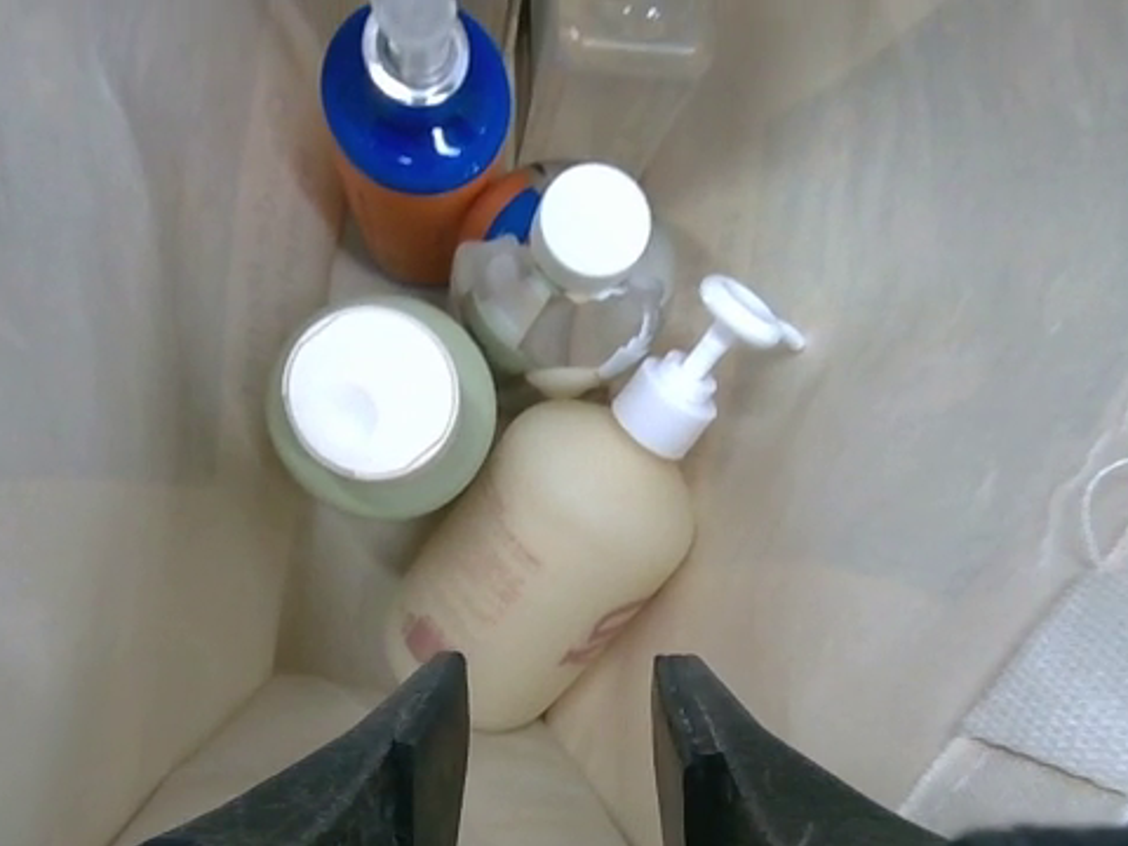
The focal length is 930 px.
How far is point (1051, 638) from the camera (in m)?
0.149
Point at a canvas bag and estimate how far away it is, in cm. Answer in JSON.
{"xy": [1046, 215], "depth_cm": 21.7}
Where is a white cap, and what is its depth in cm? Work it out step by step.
Pixel: (663, 407)
Edge pixels: (641, 445), (763, 302)
Span in the image = sqrt((763 - 641)^2 + (445 - 302)^2) = 188 px
Physical span ≈ 5.9 cm
Distance = focal length * physical span / span in the image = 930 * 5.9 / 188 = 29.2 cm
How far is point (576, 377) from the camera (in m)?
0.301
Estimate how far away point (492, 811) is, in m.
0.284
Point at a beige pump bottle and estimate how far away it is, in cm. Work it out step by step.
Pixel: (569, 527)
Edge pixels: (506, 436), (683, 561)
Span in the image = sqrt((683 - 506)^2 + (561 - 436)^2) = 217 px
Physical span ≈ 7.5 cm
Distance = focal length * physical span / span in the image = 930 * 7.5 / 217 = 32.1 cm
